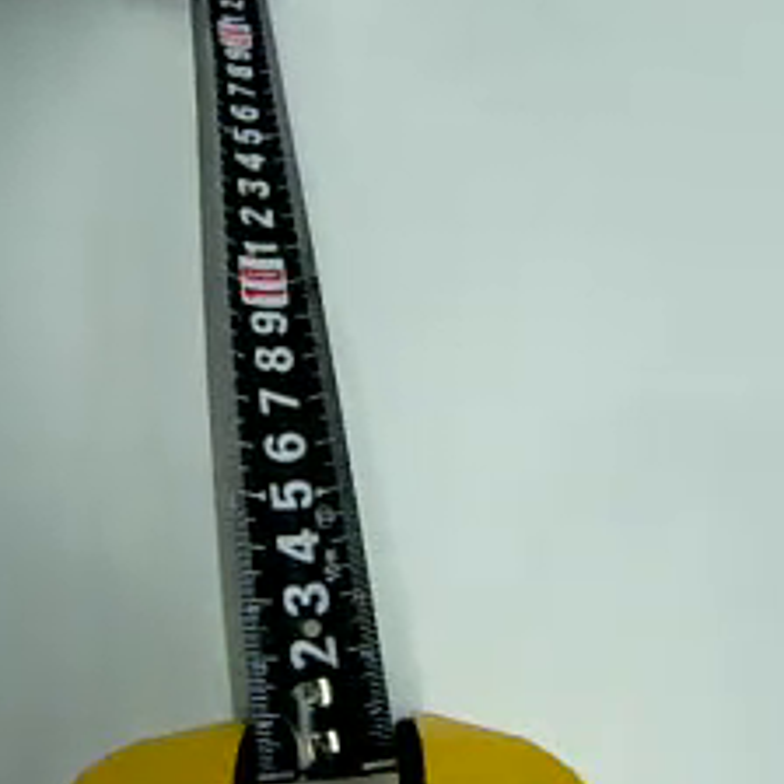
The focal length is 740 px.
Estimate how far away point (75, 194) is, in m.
0.193
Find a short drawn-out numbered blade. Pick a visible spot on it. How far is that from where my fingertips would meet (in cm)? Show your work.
Where the fingertips would meet: pixel (351, 695), depth ≈ 12.5 cm
Short drawn-out numbered blade: pixel (316, 705), depth ≈ 11.9 cm
Forward = object depth - fingertip depth = 11.9 - 12.5 = -0.6 cm
Right of the fingertips ≈ -0.6 cm
Down from the fingertips ≈ -0.1 cm
Straight-line distance = √(forward² + right² + down²) = √((-0.6)² + (-0.6)² + (-0.1)²) = 0.9 cm
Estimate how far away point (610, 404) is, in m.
0.156
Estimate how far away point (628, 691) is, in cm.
12.5
